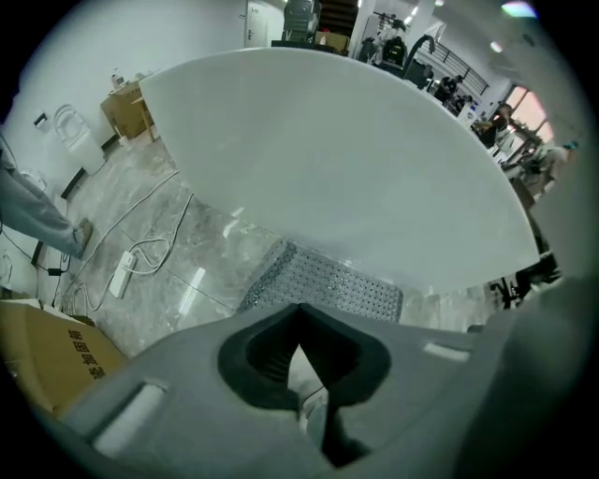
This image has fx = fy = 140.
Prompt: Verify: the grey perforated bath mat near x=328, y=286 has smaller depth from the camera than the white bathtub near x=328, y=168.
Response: no

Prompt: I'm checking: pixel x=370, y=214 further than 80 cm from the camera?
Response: no

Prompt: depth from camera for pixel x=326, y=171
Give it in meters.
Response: 0.267

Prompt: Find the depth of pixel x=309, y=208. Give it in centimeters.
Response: 38.7

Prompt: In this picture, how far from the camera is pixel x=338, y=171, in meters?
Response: 0.256

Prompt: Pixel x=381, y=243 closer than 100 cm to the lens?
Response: yes

